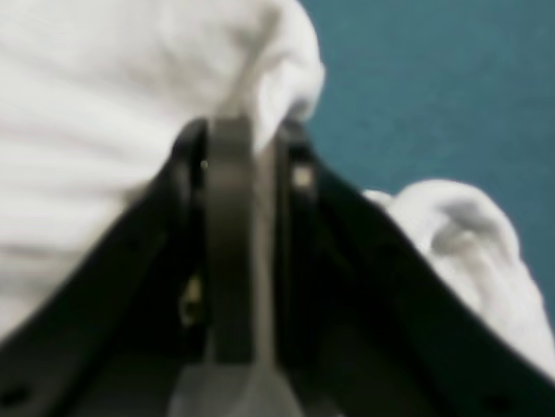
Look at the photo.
Pixel (43, 167) appears at a camera distance of thirteen centimetres.
Of pixel (376, 82) and pixel (402, 235), the lower depth value goes to pixel (402, 235).
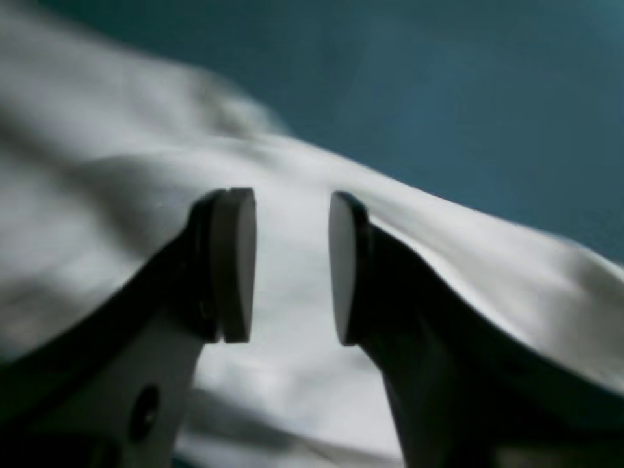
Pixel (595, 64) appears at a camera distance of twenty-eight centimetres.
Of pixel (235, 314) and pixel (450, 154), the lower depth value goes to pixel (235, 314).
